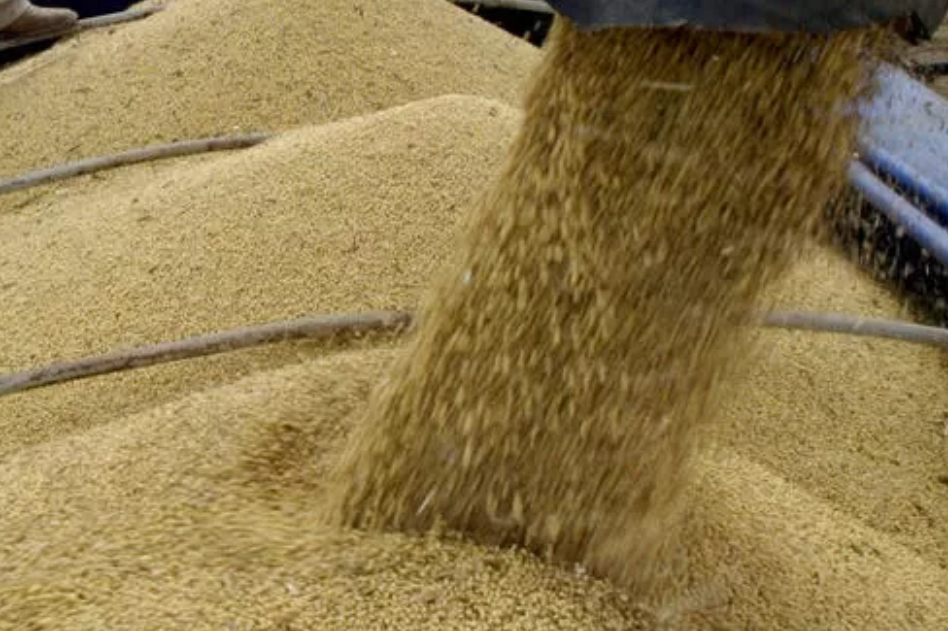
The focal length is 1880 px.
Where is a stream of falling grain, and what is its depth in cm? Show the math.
Pixel: (607, 292)
Endpoints: (451, 527), (776, 37)
Span in pixels = sqrt((776 - 451)**2 + (527 - 37)**2) = 588 px
True span ~ 82.0 cm
Distance = focal length * true span / span in pixels = 1880 * 82.0 / 588 = 262.2 cm
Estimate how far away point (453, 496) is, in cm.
267.0
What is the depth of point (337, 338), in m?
3.235
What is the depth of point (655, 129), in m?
2.489
